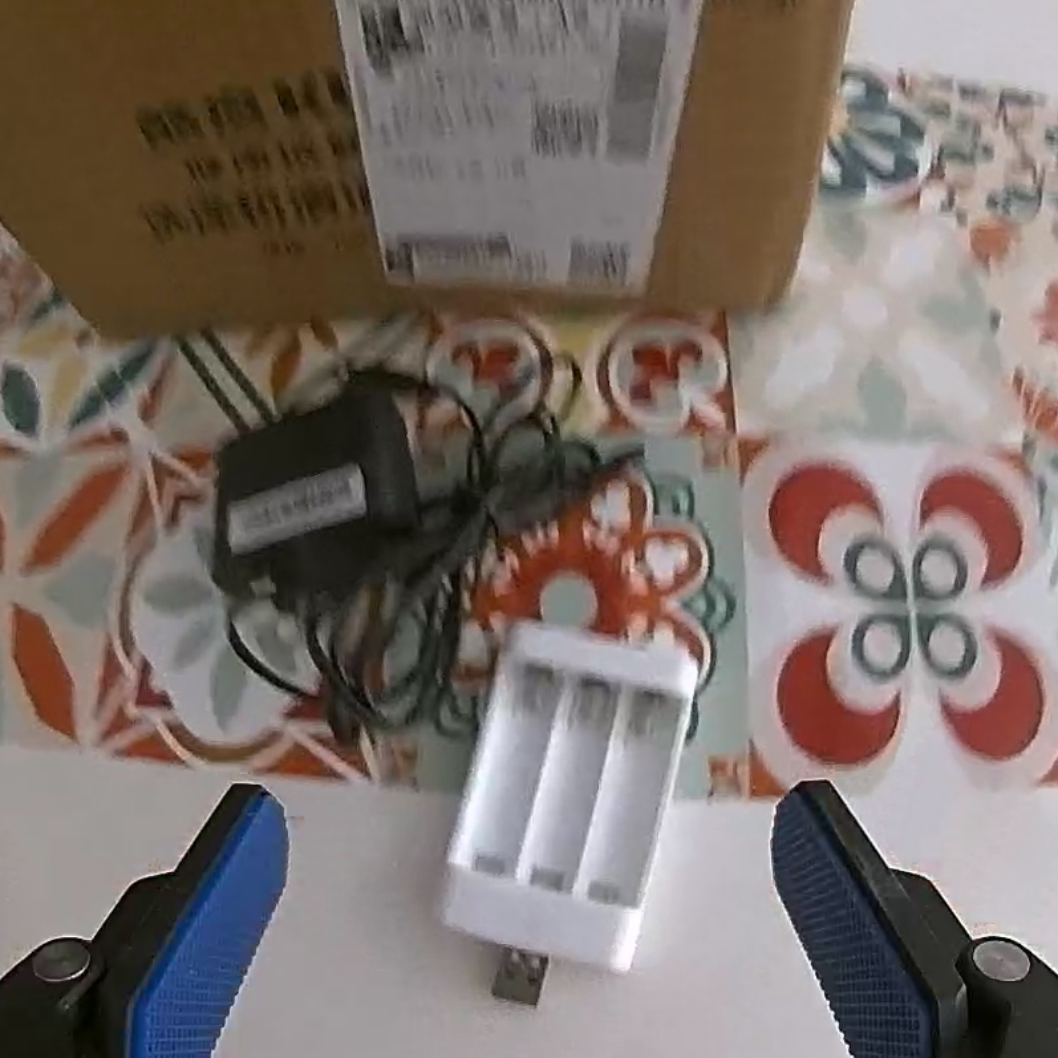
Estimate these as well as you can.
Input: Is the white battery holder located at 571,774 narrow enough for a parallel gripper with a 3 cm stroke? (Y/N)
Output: N
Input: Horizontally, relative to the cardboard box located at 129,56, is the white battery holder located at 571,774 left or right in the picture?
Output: right
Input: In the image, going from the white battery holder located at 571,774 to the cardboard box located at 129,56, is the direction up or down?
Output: up
